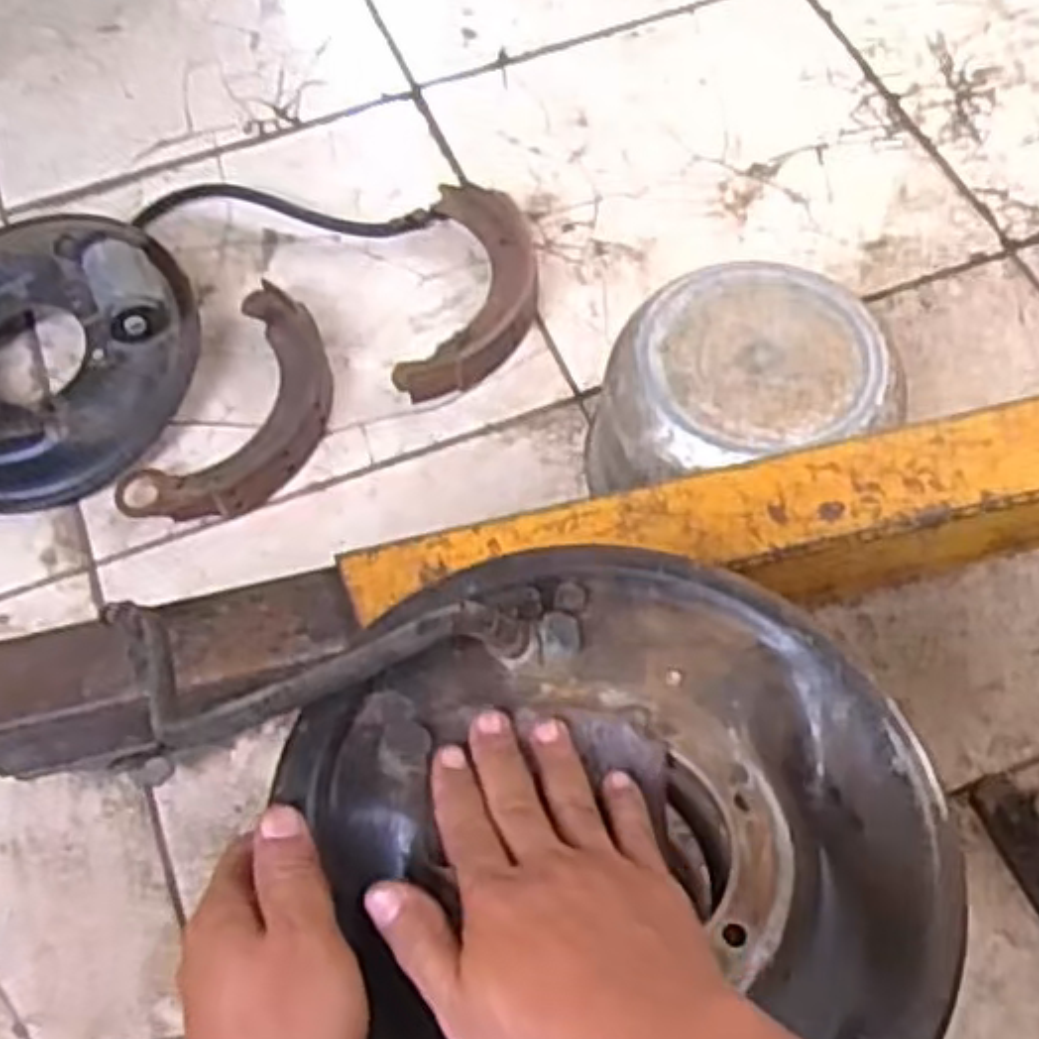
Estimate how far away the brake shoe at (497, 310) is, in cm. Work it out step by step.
Edge pixels: (472, 184), (422, 403)
True size parallel to the image plane ≈ 18.8 cm
Size in pixels = √((472 − 422)² + (403 − 184)²) = 225 px
Focal length ≈ 1190 px
Depth = focal length × true size / size in pixels = 1190 × 18.8 / 225 = 99.4 cm
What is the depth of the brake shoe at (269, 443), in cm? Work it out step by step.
Edge pixels: (288, 293), (133, 519)
True size parallel to the image plane ≈ 22.1 cm
Size in pixels = √((288 − 133)² + (519 − 293)²) = 274 px
Depth = focal length × true size / size in pixels = 1190 × 22.1 / 274 = 96.0 cm
